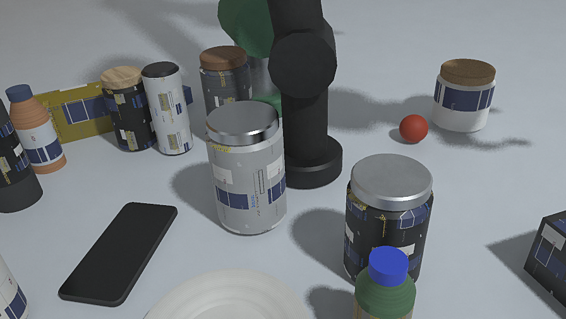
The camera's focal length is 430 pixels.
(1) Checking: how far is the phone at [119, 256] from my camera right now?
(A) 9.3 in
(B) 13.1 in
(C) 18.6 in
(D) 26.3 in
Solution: (C)
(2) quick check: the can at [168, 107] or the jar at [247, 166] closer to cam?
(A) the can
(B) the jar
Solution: (B)
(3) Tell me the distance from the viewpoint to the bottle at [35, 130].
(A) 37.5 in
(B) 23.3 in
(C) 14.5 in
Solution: (B)
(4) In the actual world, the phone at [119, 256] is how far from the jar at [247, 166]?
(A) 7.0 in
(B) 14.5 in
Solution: (A)
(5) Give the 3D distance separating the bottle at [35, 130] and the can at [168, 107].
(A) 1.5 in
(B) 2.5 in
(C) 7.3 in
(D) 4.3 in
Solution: (C)
